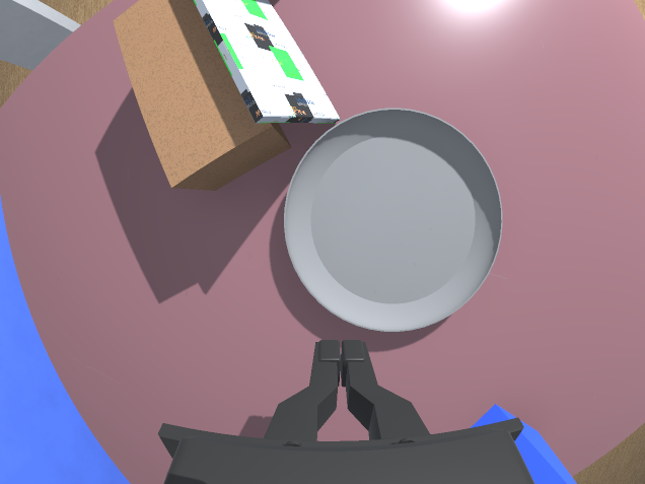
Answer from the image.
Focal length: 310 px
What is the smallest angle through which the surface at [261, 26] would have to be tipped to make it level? approx. 62 deg
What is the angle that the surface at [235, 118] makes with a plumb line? approx. 90 deg
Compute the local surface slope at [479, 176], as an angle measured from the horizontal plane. approx. 35 deg
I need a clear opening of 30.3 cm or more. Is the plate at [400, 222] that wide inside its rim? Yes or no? no
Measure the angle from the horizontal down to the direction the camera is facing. approx. 82 deg
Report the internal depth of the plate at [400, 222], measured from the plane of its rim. approx. 1.2 cm
